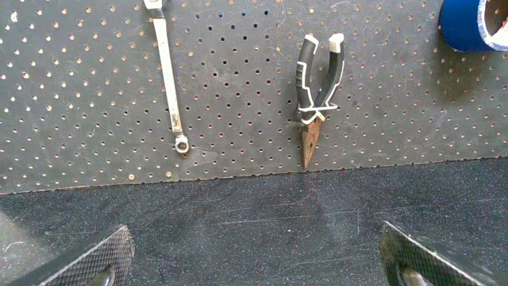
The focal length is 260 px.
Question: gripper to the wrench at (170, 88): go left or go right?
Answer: Left.

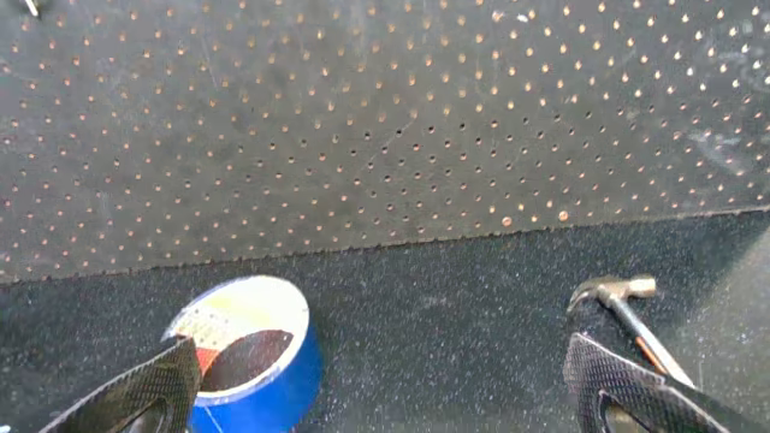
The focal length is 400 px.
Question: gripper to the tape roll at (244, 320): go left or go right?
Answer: Left.

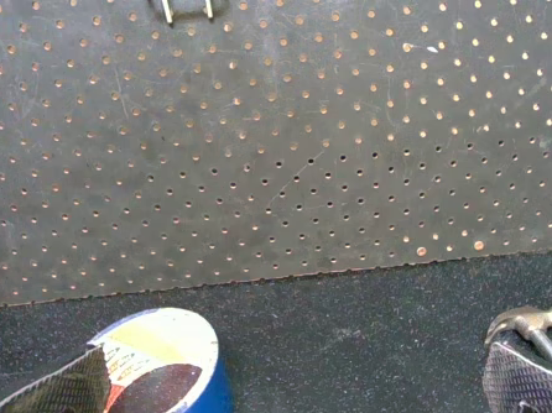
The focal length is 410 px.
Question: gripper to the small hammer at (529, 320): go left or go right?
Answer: Right.

